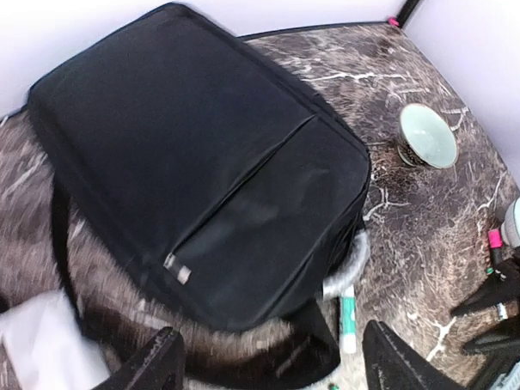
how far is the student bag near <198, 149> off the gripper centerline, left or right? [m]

About 0.079 m left, I think.

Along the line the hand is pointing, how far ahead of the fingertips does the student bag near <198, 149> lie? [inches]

It's 9.4 in.

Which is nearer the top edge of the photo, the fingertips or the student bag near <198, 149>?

The student bag near <198, 149> is nearer the top of the photo than the fingertips.

